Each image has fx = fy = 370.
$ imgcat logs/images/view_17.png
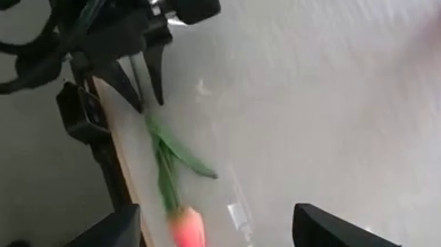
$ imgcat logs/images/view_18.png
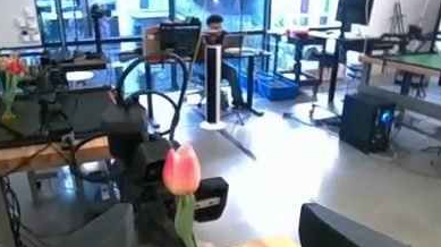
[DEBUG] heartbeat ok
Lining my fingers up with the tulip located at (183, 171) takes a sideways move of 1.8cm left.
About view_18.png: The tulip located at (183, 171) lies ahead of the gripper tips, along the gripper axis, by 22.1cm.
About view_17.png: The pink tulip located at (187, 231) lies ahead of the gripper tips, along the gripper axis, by 20.6cm.
